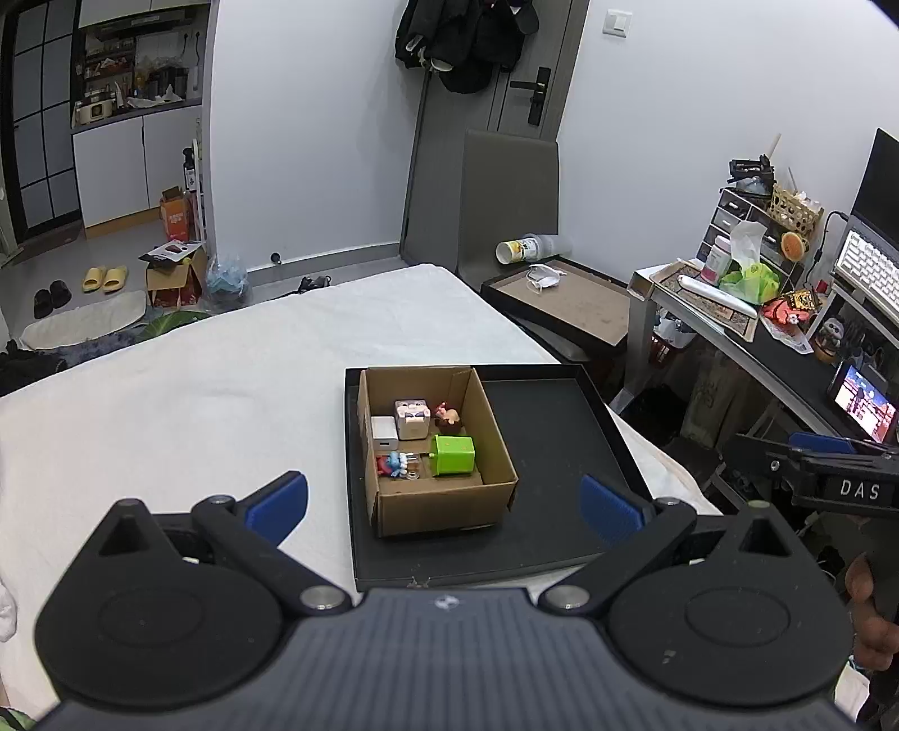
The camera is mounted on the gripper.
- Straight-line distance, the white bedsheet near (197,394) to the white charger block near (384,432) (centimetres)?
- 32.2 cm
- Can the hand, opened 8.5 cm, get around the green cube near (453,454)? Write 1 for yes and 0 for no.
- 1
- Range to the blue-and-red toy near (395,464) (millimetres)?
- 529 mm
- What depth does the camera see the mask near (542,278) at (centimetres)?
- 109.6 cm
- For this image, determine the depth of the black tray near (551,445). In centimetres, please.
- 62.4 cm
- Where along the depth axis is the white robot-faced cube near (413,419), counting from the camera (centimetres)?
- 56.2 cm
